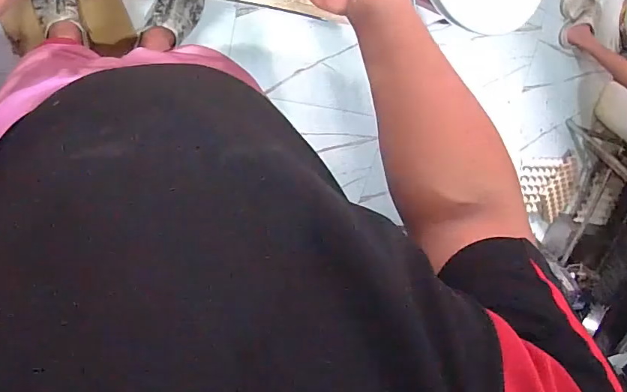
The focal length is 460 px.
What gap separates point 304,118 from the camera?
164.3 cm

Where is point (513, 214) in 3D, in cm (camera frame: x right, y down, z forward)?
(17.0, 1.2, 35.9)

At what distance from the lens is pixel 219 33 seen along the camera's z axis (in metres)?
1.33

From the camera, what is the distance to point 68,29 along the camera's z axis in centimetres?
111.3

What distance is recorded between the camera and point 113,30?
124.9 centimetres

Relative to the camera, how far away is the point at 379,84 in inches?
17.46

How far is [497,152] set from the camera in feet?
1.26

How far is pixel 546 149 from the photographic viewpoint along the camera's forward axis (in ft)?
6.79

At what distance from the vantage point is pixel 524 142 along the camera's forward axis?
2.02m

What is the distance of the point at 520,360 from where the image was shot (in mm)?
196
